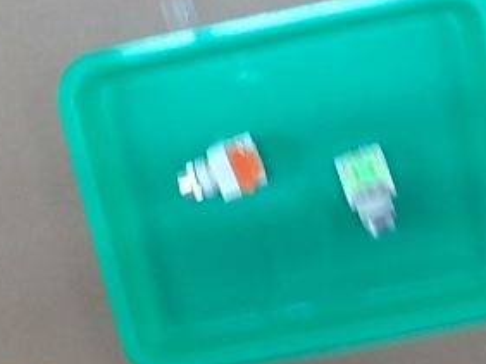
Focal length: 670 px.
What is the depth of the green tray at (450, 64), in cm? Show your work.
True size ≈ 27.0 cm
Edges: (271, 13), (338, 349)
Apparent size = sqrt((338 - 271)^2 + (349 - 13)^2) = 343 px
Depth = focal length * true size / apparent size = 670 * 27.0 / 343 = 52.7 cm
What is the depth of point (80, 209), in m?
0.540
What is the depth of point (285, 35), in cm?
50.5
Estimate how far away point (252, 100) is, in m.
0.519
